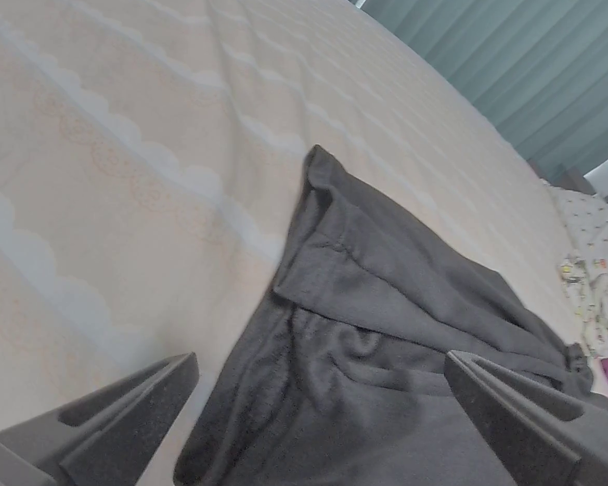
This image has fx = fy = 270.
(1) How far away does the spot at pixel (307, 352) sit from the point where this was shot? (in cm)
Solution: I'd say 11.5cm.
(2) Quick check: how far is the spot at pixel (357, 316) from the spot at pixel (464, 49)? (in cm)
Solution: 165.2cm or so.
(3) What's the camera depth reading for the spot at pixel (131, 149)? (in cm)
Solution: 12.2cm or so.
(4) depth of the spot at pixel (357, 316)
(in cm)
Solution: It's about 13.0cm away.
